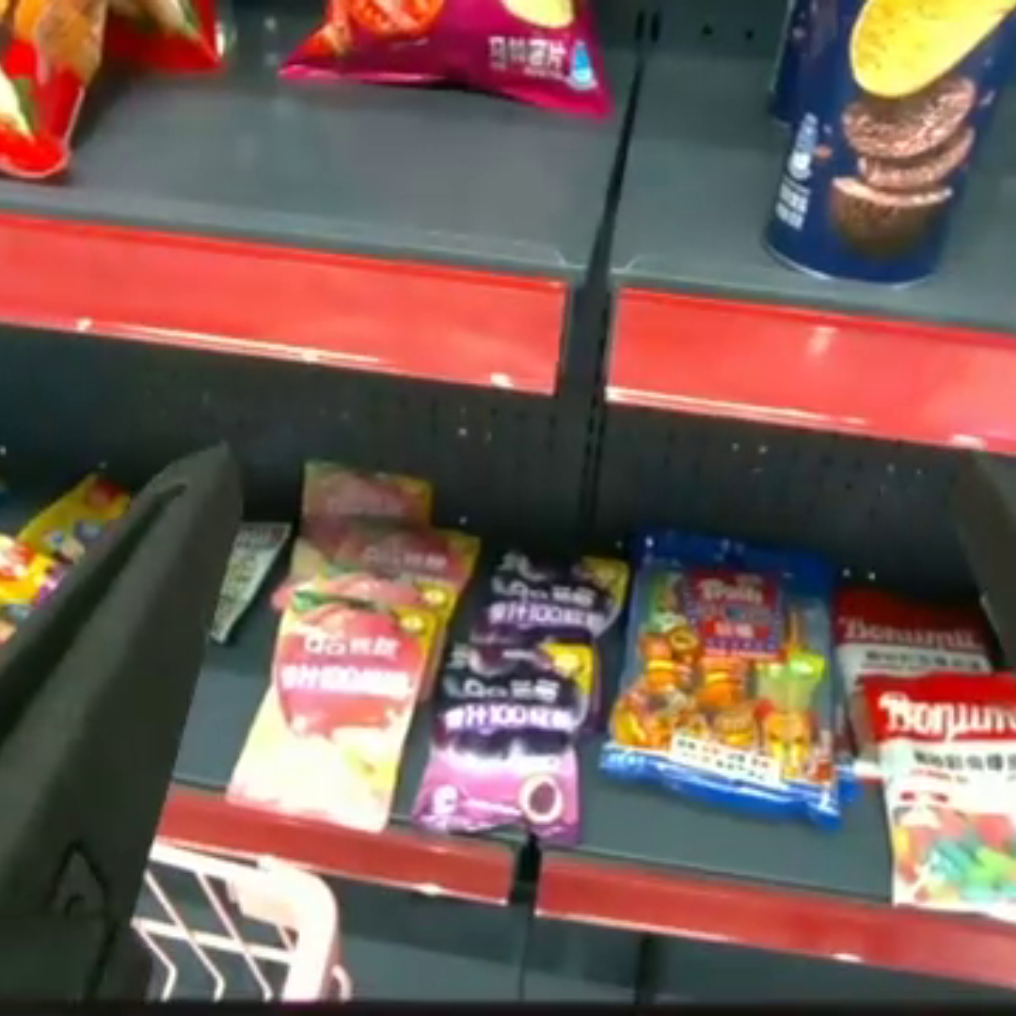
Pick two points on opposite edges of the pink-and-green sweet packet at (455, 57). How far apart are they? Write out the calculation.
Actual span ≈ 15.6 cm
Endpoints: (292, 57), (599, 57)
Apparent span = 599 - 292 = 307 px
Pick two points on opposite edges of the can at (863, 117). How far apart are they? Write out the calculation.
Actual span ≈ 5.8 cm
Endpoints: (803, 97), (972, 154)
Apparent span = sqrt((972 - 803)^2 + (154 - 97)^2) = 178 px
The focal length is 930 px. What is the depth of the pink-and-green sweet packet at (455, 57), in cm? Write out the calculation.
Distance = focal length * actual span / apparent span = 930 * 15.6 / 307 = 47.3 cm
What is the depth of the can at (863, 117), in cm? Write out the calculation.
Distance = focal length * actual span / apparent span = 930 * 5.8 / 178 = 30.3 cm
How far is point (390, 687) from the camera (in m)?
0.64
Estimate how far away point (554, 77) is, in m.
0.45
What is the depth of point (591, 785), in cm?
62.3
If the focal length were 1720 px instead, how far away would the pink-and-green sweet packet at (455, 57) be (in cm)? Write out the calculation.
Distance = focal length * actual span / apparent span = 1720 * 15.6 / 307 = 87.4 cm
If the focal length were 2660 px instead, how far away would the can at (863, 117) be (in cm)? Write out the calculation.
Distance = focal length * actual span / apparent span = 2660 * 5.8 / 178 = 86.7 cm
